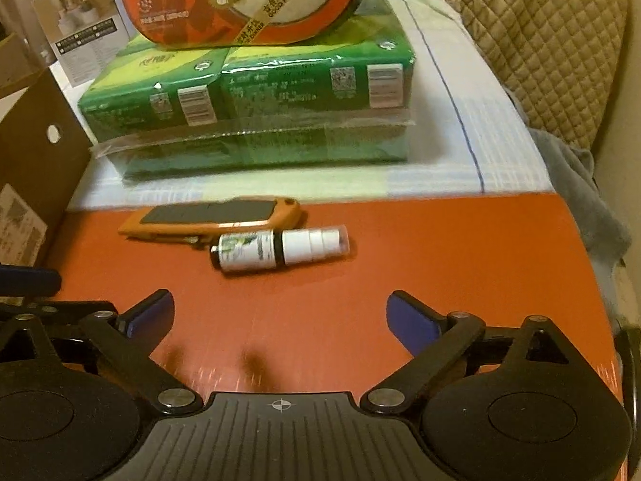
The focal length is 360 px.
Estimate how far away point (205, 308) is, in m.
0.227
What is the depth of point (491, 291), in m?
0.193
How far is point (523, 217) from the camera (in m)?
0.221
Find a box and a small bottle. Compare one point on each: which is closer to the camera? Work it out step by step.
Box: pixel (86, 25), depth: about 44.6 cm
Small bottle: pixel (261, 250), depth: about 22.5 cm
Compare the depths: 22.5 < 44.6
Closer to the camera: small bottle
